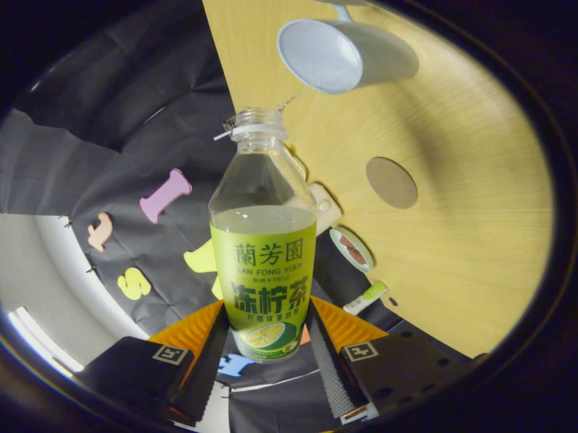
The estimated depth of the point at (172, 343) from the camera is 2.6 in.
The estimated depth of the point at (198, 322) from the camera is 3.7 in.
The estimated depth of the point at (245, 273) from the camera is 3.8 in.
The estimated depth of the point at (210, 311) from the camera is 4.3 in.
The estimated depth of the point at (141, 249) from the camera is 28.5 in.
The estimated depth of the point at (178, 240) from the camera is 29.4 in.
